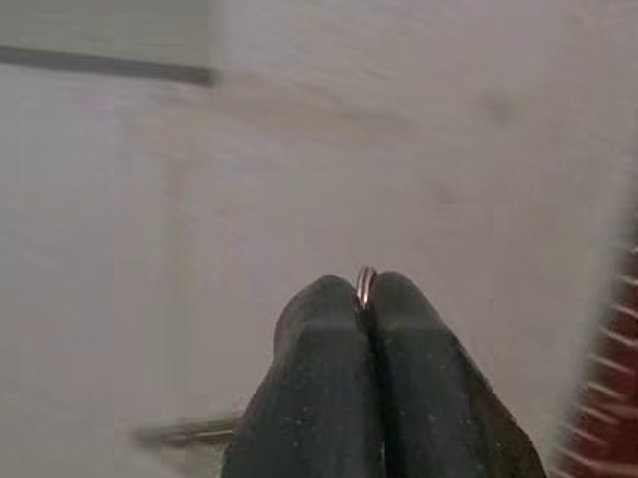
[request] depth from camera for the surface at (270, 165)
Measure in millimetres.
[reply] 398 mm
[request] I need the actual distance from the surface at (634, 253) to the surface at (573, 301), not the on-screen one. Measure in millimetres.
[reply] 47 mm
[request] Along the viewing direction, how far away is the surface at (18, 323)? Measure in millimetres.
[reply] 474 mm
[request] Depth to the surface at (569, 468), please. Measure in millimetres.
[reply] 441 mm
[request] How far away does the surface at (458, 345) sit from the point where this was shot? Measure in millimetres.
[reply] 74 mm
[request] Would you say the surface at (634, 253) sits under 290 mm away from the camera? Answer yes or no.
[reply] No
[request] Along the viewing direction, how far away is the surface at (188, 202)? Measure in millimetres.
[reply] 415 mm
